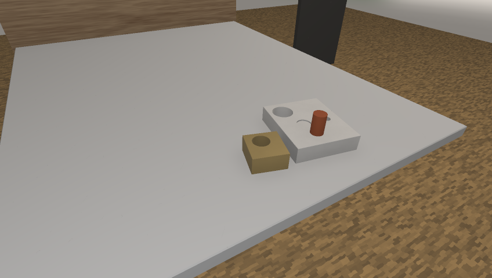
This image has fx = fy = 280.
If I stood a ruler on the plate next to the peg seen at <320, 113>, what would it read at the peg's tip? 4.4 cm.
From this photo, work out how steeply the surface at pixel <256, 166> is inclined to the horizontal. 90 degrees.
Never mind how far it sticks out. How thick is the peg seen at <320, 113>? 2.8 cm.
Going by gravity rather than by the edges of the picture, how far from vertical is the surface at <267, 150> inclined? 90 degrees.
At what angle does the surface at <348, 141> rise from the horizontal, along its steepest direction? 89 degrees.
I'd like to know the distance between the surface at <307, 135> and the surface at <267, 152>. 10.0 cm.
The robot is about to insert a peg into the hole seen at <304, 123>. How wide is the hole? 3.2 cm.
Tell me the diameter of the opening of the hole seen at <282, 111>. 4.7 cm.
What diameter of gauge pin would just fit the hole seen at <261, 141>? 3.6 cm.
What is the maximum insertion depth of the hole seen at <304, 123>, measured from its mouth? 0.3 cm.
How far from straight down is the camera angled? 54 degrees.
